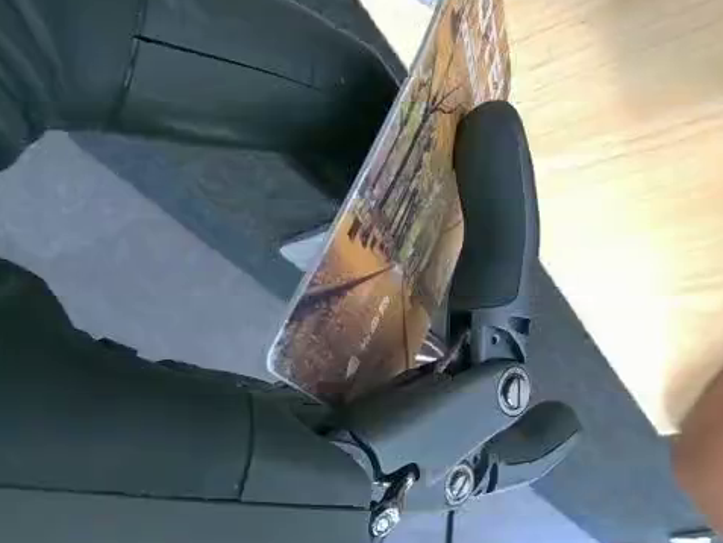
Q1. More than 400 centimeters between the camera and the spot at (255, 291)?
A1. no

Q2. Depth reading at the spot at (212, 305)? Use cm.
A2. 197 centimeters

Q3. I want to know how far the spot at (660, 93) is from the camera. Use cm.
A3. 28 centimeters

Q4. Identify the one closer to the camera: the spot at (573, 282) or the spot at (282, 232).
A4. the spot at (573, 282)

